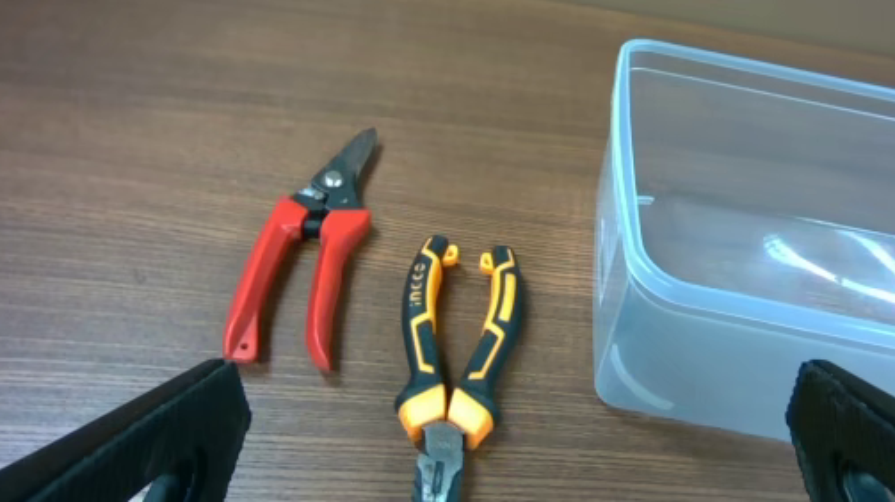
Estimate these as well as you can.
Quick one: depth of the pliers at pixel [321, 214]?
Answer:
305 mm.
Lateral offset, tool tip to the container at pixel [844, 219]?
Answer:
211 mm to the right.
Advance the TCP 420 mm along its approach direction: would it remain short of the container at pixel [844, 219]? Reply YES or NO.
Answer:
NO.
Find the left/right offset of the pliers at pixel [321, 214] relative to the tips of the gripper.
Answer:
106 mm to the left.
